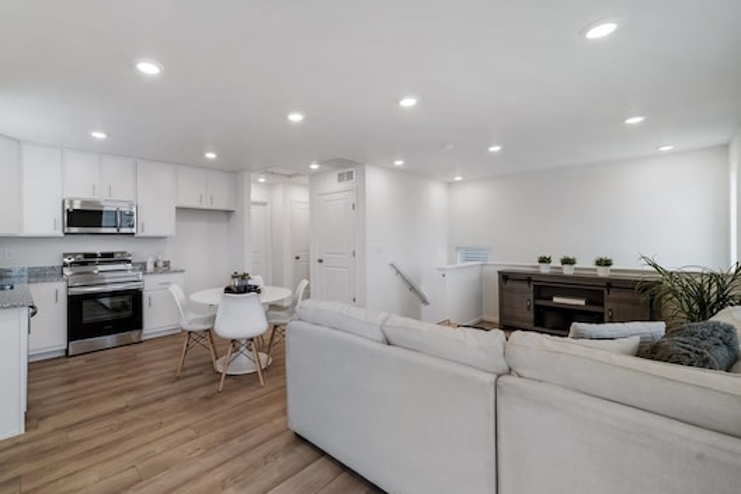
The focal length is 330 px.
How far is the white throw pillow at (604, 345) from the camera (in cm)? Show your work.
Edges: (573, 341), (640, 341)
Actual size ≈ 29.5 cm
Apparent size = 640 − 573 = 67 px
Depth = focal length × actual size / apparent size = 330 × 29.5 / 67 = 145.3 cm
